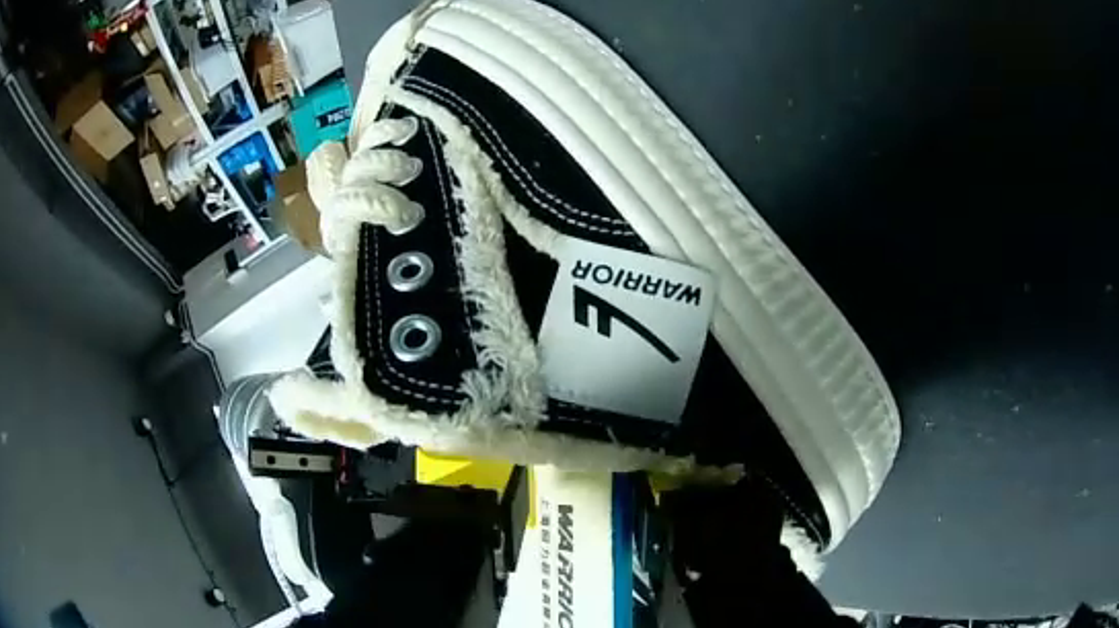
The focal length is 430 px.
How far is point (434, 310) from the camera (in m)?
0.090
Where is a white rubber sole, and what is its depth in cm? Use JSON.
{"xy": [781, 331], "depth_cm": 8.7}
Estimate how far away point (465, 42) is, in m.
0.118
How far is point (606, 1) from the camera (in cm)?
10.3
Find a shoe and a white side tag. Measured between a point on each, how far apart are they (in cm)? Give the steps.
Shoe: at (512, 146), depth ≈ 10.8 cm
White side tag: at (627, 321), depth ≈ 8.8 cm
Difference in the image plane ≈ 5.1 cm
Depth difference = 10.8 - 8.8 = 2.0 cm
Total distance = sqrt(difference in the image plane^2 + depth difference^2) = sqrt(5.1^2 + 2.0^2) = 5.5 cm
